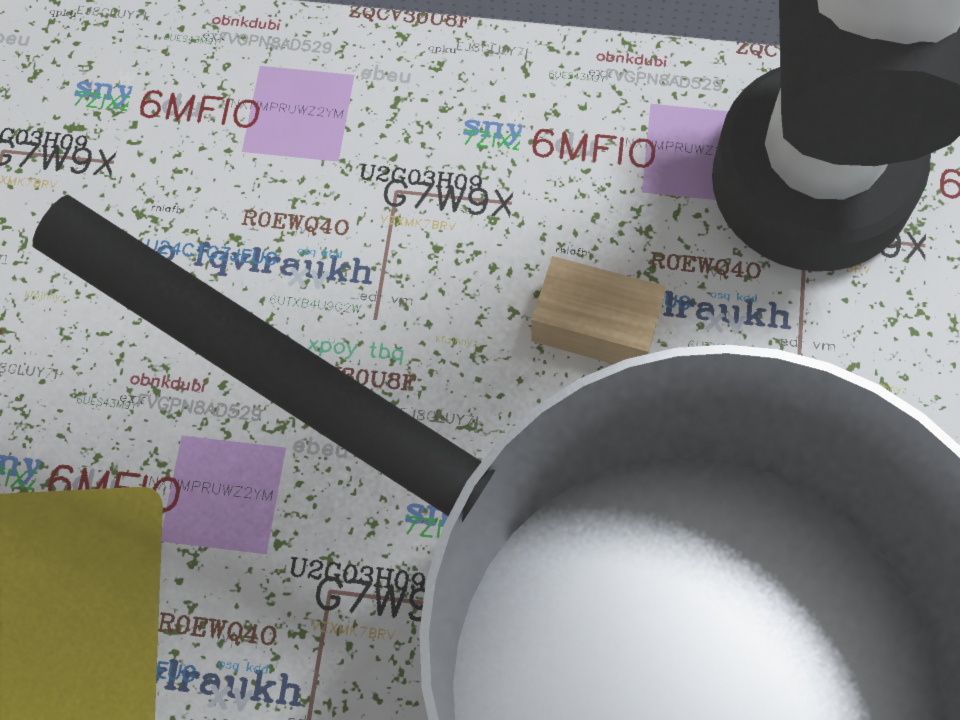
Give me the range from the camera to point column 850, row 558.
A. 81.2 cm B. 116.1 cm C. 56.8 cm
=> C. 56.8 cm
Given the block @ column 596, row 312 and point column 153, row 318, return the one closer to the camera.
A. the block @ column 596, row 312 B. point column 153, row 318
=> B. point column 153, row 318
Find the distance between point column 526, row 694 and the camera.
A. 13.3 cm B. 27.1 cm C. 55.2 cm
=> C. 55.2 cm
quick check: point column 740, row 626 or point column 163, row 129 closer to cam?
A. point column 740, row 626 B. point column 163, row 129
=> A. point column 740, row 626
